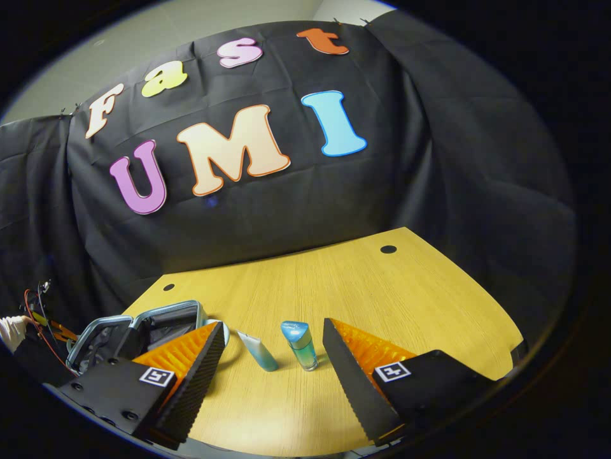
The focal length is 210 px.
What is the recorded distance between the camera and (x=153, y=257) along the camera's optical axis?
753mm

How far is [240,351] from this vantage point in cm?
35.2

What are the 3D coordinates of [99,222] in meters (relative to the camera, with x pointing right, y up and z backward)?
(-0.991, 0.057, -0.613)

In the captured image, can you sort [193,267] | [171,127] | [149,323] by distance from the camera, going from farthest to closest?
1. [193,267]
2. [171,127]
3. [149,323]

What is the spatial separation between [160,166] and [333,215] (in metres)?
0.722

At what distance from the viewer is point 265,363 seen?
0.273 m

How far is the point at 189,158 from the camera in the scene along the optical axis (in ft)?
2.109

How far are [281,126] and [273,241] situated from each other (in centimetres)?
49.3

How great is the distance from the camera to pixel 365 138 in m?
0.665

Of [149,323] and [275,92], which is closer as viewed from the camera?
[149,323]

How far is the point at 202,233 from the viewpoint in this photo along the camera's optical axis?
73.2 centimetres

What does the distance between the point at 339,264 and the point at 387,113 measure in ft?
2.212

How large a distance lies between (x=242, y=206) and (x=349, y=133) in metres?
0.503

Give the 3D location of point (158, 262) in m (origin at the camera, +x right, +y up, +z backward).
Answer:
(-0.684, -0.177, -0.770)

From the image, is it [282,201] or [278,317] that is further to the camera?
[282,201]

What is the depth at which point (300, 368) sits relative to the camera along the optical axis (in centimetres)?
29.1

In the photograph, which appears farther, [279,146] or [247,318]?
[279,146]

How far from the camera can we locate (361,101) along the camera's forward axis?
62.6 cm

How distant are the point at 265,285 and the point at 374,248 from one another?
387 mm

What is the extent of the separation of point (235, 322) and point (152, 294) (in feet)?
1.679

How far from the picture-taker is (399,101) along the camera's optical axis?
2.044 feet

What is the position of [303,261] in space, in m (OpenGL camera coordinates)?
(-0.006, -0.124, -0.707)

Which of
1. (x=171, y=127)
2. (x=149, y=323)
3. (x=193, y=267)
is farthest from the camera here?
(x=193, y=267)
